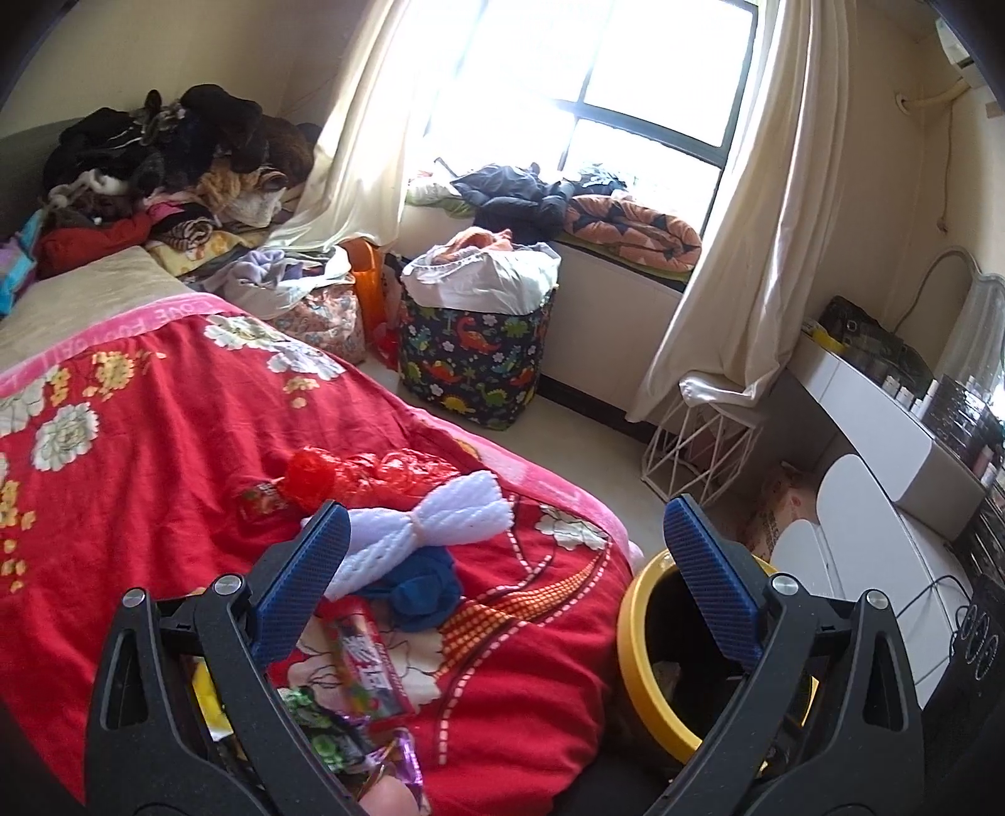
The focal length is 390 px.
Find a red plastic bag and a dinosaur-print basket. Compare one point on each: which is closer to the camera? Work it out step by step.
Red plastic bag: at (396, 483), depth ~ 30.5 cm
Dinosaur-print basket: at (476, 364), depth ~ 122.7 cm
Compare the depths: 30.5 < 122.7
Answer: red plastic bag
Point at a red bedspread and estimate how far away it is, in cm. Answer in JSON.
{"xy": [179, 420], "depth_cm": 29.8}
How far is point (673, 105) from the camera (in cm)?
151.8
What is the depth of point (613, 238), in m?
1.33
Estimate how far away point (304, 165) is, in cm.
134.7
